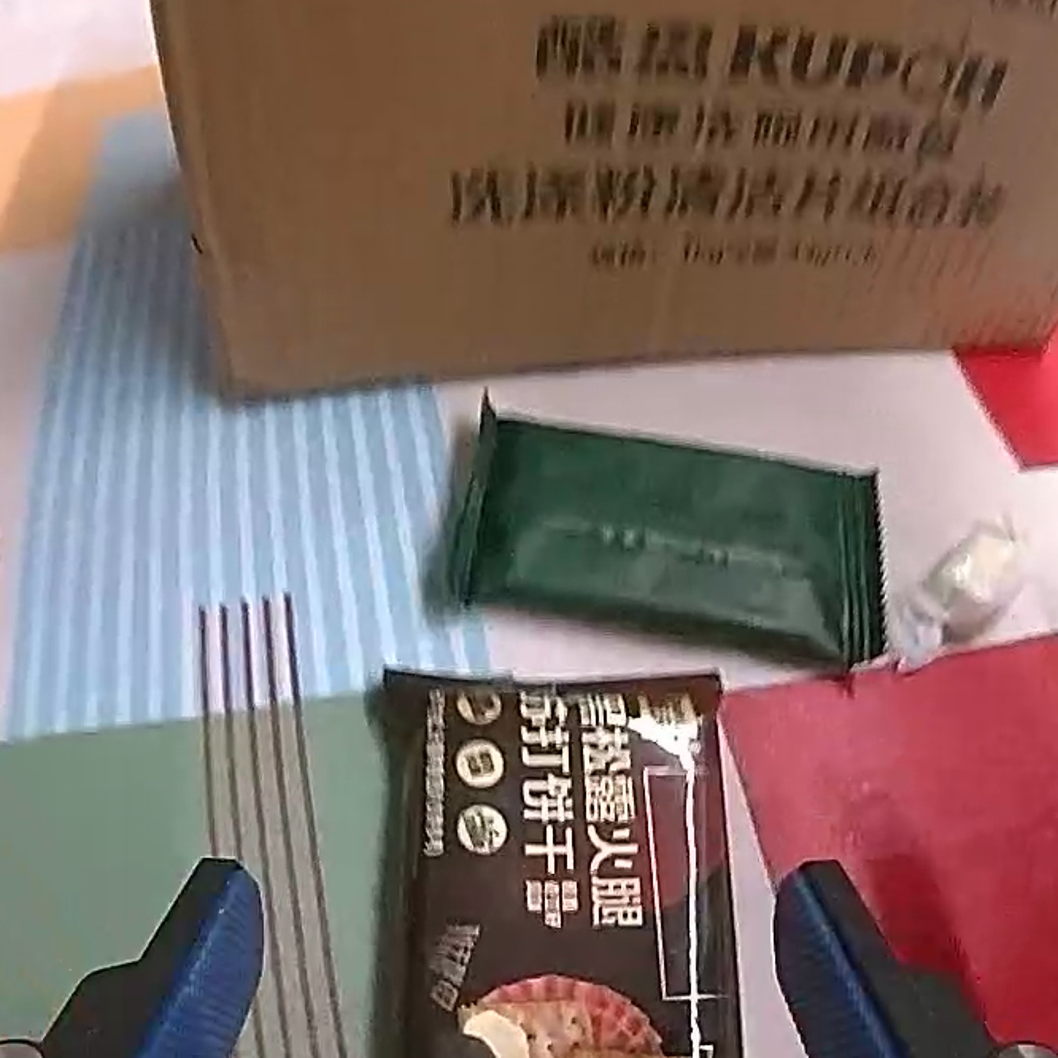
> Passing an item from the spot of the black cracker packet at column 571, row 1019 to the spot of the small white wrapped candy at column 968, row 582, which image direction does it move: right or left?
Right
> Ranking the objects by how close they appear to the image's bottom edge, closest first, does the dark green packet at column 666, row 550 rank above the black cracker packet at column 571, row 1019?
No
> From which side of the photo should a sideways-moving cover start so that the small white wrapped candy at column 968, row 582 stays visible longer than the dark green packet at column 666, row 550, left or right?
Left
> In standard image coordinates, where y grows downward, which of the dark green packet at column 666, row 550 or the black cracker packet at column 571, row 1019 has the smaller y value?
The dark green packet
